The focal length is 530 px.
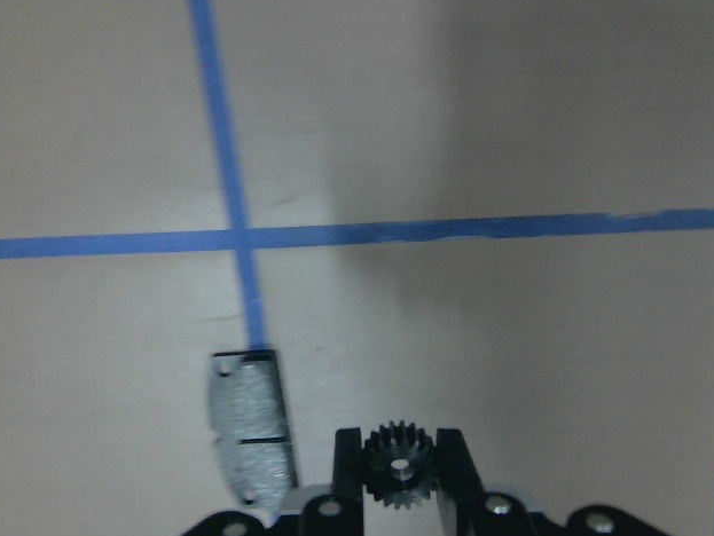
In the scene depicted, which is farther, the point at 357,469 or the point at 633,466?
the point at 633,466

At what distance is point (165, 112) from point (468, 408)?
208 mm

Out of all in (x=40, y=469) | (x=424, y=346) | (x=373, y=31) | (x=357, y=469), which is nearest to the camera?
(x=357, y=469)

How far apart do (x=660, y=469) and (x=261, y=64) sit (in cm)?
28.7

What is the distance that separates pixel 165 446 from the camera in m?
0.285

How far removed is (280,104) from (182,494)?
213 mm

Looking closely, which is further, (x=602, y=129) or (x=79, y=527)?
(x=79, y=527)

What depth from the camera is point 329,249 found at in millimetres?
259

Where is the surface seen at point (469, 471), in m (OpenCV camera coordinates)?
(0.027, 0.049, 0.128)

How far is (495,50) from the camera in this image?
237 millimetres

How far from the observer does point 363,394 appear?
27.5 cm

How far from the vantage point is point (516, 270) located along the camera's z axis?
0.259 m

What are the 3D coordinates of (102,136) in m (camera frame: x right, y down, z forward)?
(-0.120, -0.062, 0.250)

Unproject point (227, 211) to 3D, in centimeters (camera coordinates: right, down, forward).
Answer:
(-6.2, -2.7, 25.6)

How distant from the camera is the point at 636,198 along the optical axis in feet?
0.819

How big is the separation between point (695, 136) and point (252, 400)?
244mm

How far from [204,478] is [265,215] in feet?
0.487

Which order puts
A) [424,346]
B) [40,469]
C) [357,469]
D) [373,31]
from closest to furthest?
1. [357,469]
2. [373,31]
3. [424,346]
4. [40,469]

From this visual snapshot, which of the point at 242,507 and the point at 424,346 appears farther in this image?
the point at 242,507

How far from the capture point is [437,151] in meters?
0.248

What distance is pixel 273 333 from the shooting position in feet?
0.883

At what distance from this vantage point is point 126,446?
0.285 meters

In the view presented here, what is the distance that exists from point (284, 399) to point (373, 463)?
0.141 meters
